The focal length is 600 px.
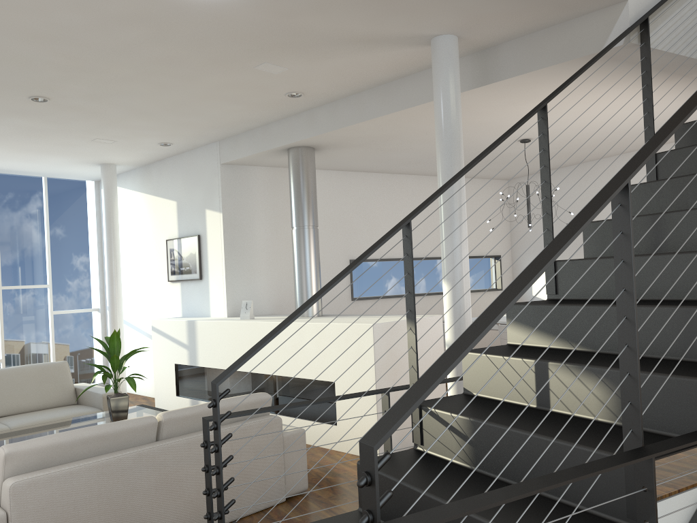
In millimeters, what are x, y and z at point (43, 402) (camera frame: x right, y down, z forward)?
(-2391, 979, 4736)

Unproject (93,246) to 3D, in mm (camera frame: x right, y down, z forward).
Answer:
(-2947, -360, 6976)

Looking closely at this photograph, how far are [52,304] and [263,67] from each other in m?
4.36

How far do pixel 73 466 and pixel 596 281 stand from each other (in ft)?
7.12

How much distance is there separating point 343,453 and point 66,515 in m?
1.93

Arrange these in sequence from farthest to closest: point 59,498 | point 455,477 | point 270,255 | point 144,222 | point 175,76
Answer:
point 144,222, point 270,255, point 175,76, point 59,498, point 455,477

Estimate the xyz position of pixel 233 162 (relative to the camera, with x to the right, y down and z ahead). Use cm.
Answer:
(-101, -100, 528)

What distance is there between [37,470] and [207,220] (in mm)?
3408

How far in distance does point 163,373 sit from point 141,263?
4.68 ft

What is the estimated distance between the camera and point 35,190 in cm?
654

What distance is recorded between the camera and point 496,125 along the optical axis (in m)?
4.42

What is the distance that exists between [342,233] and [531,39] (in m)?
3.00

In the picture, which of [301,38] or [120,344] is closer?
[301,38]

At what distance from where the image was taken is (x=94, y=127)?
468 cm

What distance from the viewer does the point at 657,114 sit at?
4.33 metres

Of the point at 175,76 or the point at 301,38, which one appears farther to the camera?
the point at 175,76

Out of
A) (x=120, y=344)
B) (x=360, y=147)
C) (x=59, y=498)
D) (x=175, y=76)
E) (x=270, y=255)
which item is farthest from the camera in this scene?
(x=270, y=255)

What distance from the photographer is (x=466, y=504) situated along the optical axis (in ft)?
3.58

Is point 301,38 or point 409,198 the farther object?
point 409,198

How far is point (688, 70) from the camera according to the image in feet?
11.1

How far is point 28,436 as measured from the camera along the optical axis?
3.60 m

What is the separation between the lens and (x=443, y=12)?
2.94 m

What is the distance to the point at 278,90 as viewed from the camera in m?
4.01
